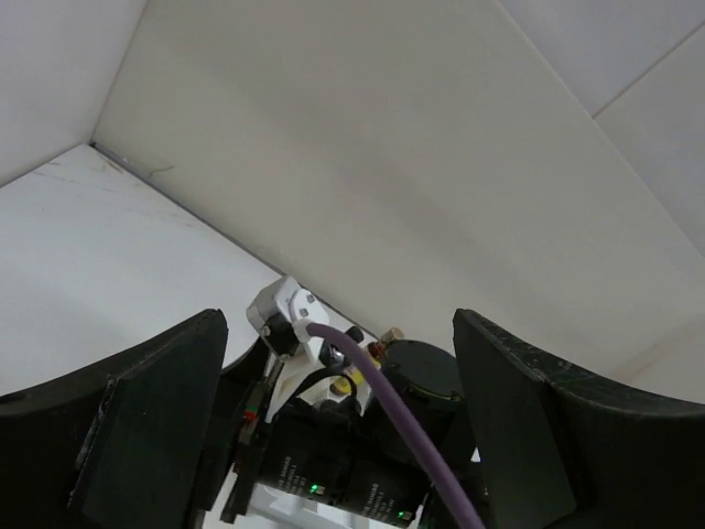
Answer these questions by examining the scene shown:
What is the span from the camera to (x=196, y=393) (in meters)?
0.119

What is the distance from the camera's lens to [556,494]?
0.076m

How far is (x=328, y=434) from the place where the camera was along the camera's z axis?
0.270 m

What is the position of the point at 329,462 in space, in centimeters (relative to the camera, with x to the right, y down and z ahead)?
(-1.6, 11.9, 26.6)

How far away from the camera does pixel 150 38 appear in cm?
61.8

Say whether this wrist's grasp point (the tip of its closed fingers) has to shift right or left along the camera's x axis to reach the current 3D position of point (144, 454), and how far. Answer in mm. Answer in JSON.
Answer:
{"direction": "left", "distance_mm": 39}

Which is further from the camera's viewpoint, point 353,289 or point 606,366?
point 606,366

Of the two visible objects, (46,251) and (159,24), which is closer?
(46,251)

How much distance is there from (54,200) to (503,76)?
2.170 ft

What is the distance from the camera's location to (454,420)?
247 millimetres

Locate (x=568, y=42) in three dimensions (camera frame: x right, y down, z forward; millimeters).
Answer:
(317, -339, 634)

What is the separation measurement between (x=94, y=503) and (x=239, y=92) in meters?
0.678

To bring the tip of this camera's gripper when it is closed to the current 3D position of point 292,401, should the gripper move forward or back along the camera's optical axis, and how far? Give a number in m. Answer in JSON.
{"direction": "forward", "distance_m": 0.127}

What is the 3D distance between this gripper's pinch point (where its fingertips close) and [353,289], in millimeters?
716

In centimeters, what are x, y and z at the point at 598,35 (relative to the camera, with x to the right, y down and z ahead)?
(35.9, -34.7, 63.0)

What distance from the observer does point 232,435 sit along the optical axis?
0.761 ft

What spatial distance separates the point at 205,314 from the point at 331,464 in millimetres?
173

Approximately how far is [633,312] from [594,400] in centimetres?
99.7

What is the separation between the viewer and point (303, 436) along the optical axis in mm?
266

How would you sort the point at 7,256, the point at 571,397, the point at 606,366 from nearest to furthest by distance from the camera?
the point at 571,397
the point at 7,256
the point at 606,366

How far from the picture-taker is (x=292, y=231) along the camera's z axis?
792 millimetres

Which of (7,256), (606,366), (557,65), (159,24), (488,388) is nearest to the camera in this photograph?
(488,388)

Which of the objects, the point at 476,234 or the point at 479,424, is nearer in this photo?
the point at 479,424

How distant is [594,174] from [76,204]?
2.664 feet

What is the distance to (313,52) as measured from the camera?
0.629m

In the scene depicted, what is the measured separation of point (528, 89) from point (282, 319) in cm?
59.9

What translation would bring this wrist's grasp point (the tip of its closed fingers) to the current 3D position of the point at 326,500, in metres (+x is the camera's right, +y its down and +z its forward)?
(-0.012, 0.130, 0.122)
